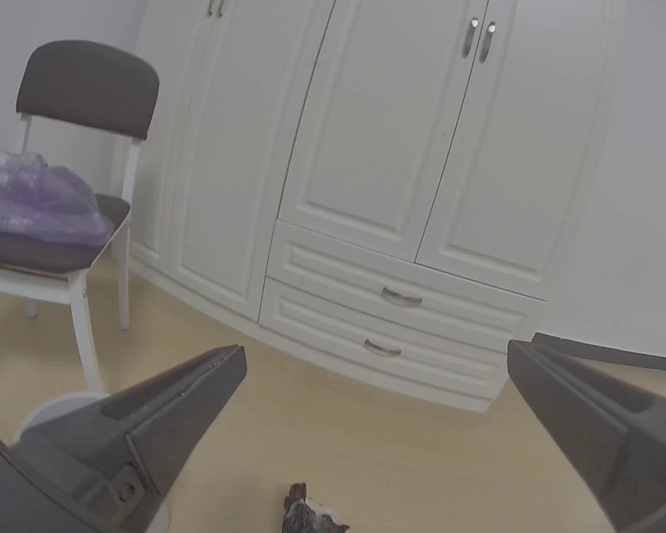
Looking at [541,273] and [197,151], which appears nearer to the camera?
[541,273]

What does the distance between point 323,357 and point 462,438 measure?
0.485 m

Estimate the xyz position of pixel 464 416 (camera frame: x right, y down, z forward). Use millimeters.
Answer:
(401, 498, 840)

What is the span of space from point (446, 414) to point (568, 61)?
1065 millimetres

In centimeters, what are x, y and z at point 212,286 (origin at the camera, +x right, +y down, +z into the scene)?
(-40.7, 7.6, 96.7)

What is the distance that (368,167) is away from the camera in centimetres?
68.9

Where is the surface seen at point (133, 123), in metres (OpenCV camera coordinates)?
(-0.506, -0.320, 0.581)

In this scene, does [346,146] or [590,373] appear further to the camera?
[346,146]

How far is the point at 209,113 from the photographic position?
769mm

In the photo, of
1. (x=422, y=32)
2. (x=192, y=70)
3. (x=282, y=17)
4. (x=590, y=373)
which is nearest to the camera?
(x=590, y=373)

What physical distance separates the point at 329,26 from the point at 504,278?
0.819 m

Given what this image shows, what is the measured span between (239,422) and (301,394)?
0.199m

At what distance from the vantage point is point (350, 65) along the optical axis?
0.611 m

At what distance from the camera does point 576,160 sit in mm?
523

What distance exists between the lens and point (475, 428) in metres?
0.791

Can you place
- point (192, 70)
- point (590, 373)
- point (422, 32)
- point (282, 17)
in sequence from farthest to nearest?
point (192, 70), point (282, 17), point (422, 32), point (590, 373)

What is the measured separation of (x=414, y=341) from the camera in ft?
2.658

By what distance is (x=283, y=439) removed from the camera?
68.4cm

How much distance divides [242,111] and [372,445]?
0.972 m

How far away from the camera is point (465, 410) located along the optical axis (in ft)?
2.820

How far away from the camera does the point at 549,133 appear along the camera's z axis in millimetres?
524

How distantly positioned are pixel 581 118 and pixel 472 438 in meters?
0.939

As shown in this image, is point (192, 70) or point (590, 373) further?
point (192, 70)
